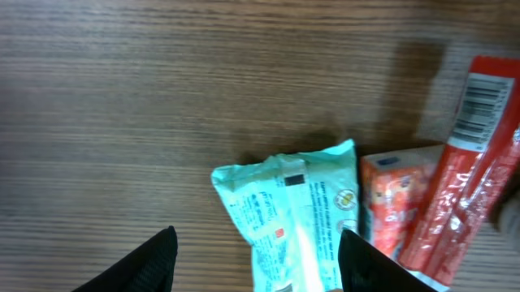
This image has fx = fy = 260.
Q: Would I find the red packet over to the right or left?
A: Right.
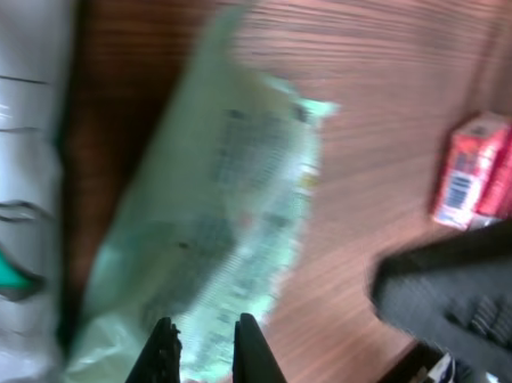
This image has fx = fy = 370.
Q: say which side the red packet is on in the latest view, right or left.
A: Right.
